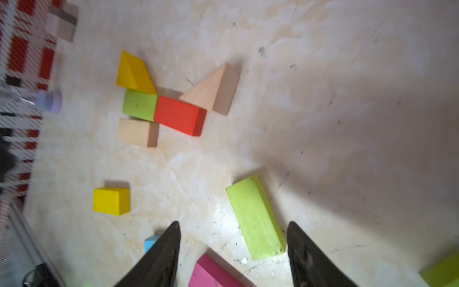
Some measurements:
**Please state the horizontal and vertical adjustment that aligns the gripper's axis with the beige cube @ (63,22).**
301 mm to the left; 137 mm up

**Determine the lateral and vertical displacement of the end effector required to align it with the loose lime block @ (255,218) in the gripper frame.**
21 mm to the right; 28 mm down

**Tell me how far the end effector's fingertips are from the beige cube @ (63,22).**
432 mm

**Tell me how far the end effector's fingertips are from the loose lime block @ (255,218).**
48 mm

